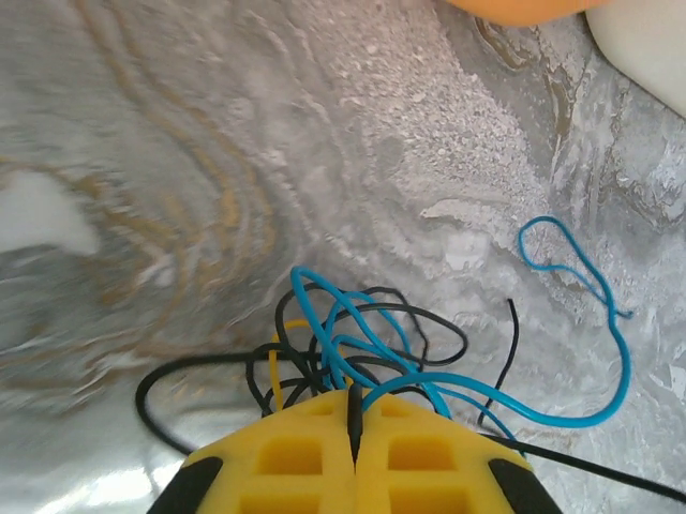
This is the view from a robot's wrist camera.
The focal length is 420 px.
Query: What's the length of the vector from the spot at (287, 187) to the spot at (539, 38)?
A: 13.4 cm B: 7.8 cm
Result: A: 13.4 cm
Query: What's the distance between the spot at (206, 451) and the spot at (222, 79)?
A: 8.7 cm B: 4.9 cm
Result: A: 8.7 cm
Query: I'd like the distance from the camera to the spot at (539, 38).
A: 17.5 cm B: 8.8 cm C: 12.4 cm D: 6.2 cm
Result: A: 17.5 cm
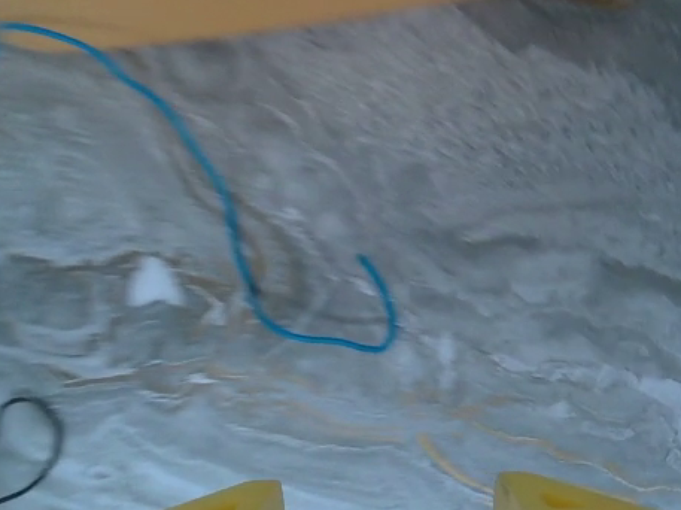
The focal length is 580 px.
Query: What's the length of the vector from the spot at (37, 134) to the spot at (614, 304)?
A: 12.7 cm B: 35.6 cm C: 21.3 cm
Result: C: 21.3 cm
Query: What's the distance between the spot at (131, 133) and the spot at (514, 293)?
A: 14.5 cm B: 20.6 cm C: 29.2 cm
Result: A: 14.5 cm
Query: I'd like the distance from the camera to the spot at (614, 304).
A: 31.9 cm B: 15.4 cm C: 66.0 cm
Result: B: 15.4 cm
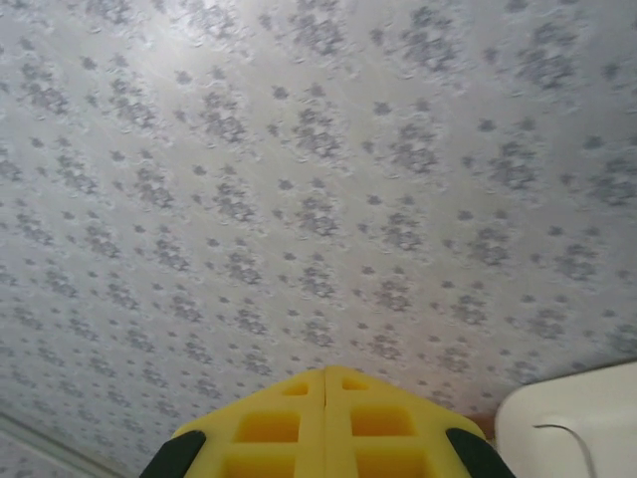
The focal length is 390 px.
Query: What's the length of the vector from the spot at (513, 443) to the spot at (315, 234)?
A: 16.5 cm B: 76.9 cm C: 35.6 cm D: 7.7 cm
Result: C: 35.6 cm
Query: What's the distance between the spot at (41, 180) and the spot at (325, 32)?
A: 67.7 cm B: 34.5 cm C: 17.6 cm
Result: B: 34.5 cm
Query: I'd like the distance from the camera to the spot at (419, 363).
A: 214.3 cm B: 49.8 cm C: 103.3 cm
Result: B: 49.8 cm
